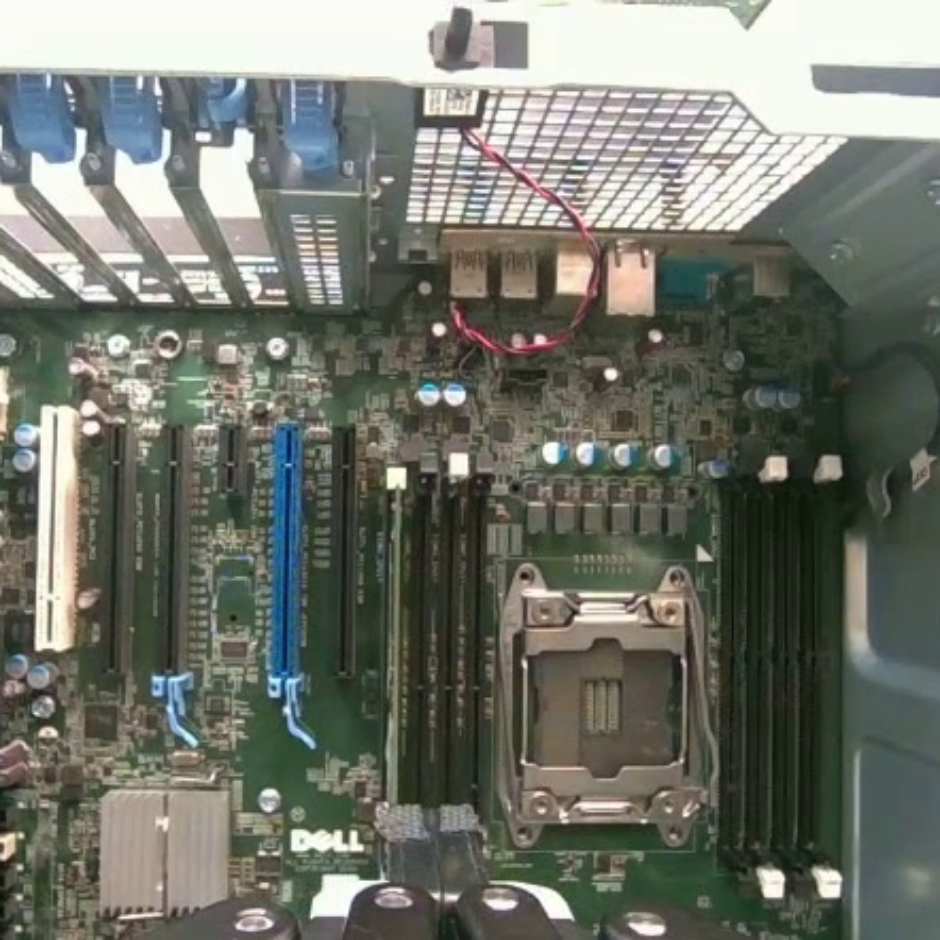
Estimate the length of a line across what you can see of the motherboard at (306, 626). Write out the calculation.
Physical size ≈ 30.4 cm
Opposite edges: (4, 632), (831, 616)
Size in the image = √((831 − 4)² + (632 − 616)²) = 827 px
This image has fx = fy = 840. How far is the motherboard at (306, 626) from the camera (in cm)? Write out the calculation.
Depth = focal length × physical size ÷ size in the image = 840 × 30.4 ÷ 827 = 30.9 cm
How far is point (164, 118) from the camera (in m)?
0.197
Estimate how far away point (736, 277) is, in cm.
30.7
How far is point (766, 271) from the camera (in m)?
0.292
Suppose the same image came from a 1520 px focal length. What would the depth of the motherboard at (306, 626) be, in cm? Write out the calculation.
Depth = focal length × physical size ÷ size in the image = 1520 × 30.4 ÷ 827 = 55.9 cm
